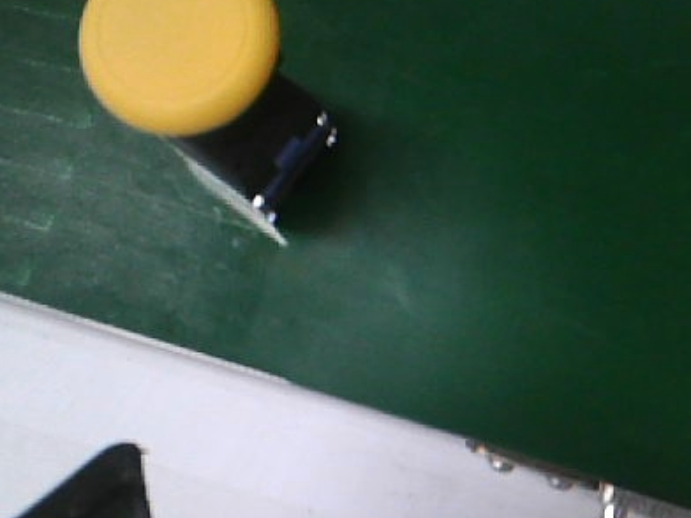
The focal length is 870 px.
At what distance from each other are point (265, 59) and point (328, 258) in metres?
0.08

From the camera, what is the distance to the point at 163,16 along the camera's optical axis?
16.6cm

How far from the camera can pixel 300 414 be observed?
300 millimetres

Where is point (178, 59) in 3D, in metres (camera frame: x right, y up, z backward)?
(-0.031, 0.037, -0.165)

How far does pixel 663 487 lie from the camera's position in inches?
8.52

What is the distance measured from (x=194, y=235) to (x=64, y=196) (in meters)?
0.04

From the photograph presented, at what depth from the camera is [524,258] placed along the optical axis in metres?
0.23

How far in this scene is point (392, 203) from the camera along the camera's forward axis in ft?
0.78

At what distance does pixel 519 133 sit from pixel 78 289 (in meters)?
0.13

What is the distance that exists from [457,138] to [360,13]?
4.6cm

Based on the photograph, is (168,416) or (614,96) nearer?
(614,96)

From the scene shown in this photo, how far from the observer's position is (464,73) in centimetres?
24.1

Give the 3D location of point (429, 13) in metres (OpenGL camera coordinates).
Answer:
(0.024, 0.069, -0.245)

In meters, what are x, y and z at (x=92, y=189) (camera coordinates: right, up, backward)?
(-0.069, 0.019, -0.246)

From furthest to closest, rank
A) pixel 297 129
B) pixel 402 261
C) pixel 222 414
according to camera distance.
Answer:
pixel 222 414 > pixel 402 261 > pixel 297 129

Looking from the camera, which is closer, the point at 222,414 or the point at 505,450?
the point at 505,450

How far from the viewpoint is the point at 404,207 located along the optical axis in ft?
0.78

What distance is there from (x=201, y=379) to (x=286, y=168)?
0.393 feet

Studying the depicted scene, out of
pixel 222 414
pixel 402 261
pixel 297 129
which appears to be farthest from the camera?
pixel 222 414

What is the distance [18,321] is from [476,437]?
176 millimetres

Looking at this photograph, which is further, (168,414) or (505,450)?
(168,414)

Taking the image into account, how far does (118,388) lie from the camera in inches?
12.14

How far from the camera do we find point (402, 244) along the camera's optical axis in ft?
0.77
